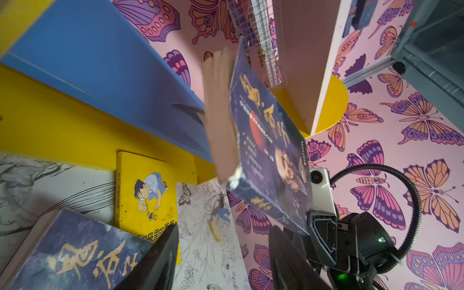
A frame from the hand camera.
Prompt: With only the camera's flash as light, would the yellow cartoon-boy book at (145, 210) receive more flash light than the dark portrait book at (75, 253)? Answer in JSON.
Response: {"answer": "no"}

Prompt: To give the dark portrait book at (75, 253) more sideways clearance from the yellow cartoon-boy book at (145, 210), which way should the dark portrait book at (75, 253) be slid in the image, right or left? Answer in JSON.
Response: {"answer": "left"}

Prompt: Suppose a cable pulls the dark portrait book at (75, 253) and the yellow cartoon-boy book at (145, 210) toward the lens at the same speed. Does the yellow cartoon-boy book at (145, 210) arrive first? Answer in JSON.
Response: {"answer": "no"}

Prompt: Nudge the dark portrait book at (75, 253) a little leftward in the picture: are the yellow cartoon-boy book at (145, 210) and the dark portrait book at (75, 253) then closer together or further apart? Answer in JSON.
Response: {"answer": "further apart"}

